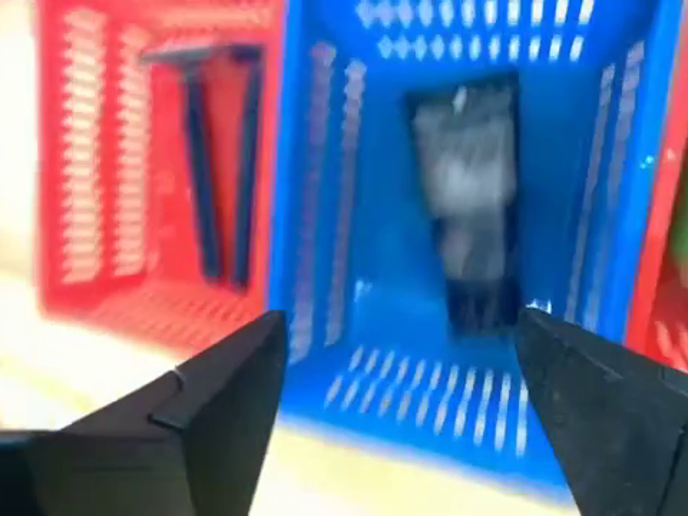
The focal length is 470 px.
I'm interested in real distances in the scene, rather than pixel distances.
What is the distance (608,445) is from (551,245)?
110 millimetres

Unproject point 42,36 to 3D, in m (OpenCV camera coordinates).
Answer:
(-0.121, -0.089, 0.192)

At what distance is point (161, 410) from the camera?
0.209 ft

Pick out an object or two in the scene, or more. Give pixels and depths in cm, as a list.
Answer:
- dark flat tube (466, 215): 16.7 cm

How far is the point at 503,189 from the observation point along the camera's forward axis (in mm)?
163

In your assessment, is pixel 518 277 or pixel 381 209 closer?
pixel 518 277

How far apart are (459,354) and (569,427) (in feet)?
0.328

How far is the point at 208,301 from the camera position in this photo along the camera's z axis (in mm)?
219

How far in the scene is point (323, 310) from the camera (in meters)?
0.192

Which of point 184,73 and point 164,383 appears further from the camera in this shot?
point 184,73

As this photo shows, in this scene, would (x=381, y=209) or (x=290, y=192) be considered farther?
(x=381, y=209)

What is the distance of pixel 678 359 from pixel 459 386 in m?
0.073

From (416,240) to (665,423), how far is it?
0.452 ft

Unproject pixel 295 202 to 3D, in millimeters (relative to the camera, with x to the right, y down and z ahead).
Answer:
(-17, -20, 166)

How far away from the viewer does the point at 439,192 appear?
170 millimetres

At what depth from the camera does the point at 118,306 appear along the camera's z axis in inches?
8.51

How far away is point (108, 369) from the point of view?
11.19 inches

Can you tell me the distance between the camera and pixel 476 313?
172 millimetres
